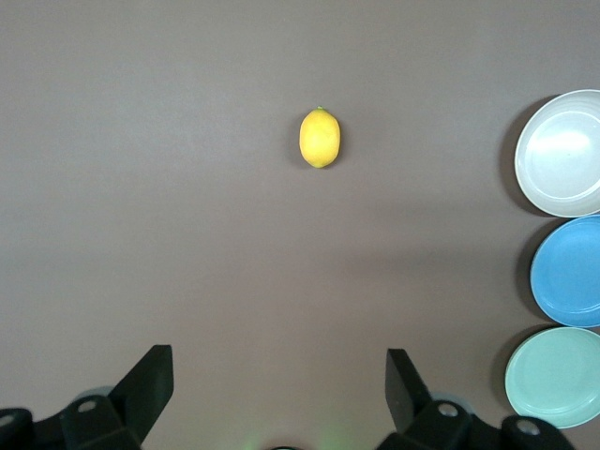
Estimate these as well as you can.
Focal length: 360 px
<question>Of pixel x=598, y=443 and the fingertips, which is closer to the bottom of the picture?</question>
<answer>Pixel x=598, y=443 is closer to the bottom edge than the fingertips.</answer>
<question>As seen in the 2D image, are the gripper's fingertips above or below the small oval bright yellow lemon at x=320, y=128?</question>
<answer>The gripper's fingertips appear below the small oval bright yellow lemon at x=320, y=128 in the 2D image.</answer>
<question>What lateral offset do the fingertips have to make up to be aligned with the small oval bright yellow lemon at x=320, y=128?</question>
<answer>Roughly 1.4 inches right for the small oval bright yellow lemon at x=320, y=128.</answer>
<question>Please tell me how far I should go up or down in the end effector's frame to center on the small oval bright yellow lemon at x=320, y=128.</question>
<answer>A correction of 7.0 inches up.</answer>
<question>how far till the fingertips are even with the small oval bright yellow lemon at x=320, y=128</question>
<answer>Roughly 15.4 inches ahead of the tips.</answer>
